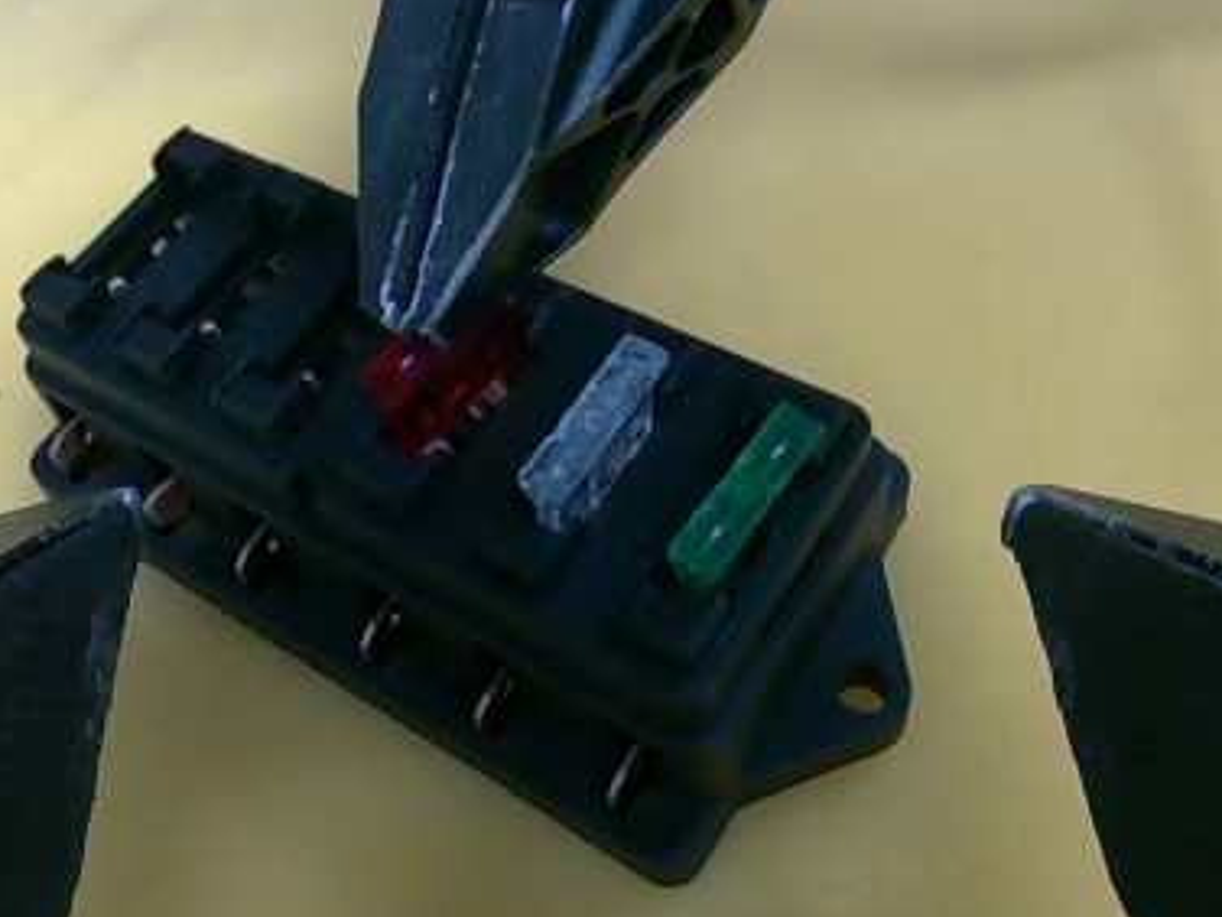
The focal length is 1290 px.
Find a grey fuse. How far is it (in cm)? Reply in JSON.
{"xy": [596, 427], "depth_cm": 11.9}
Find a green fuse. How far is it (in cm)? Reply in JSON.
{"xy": [745, 499], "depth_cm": 11.6}
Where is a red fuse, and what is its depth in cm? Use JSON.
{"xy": [424, 382], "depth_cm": 12.5}
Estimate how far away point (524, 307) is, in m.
0.13
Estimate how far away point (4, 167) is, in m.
0.20
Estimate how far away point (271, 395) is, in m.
0.13
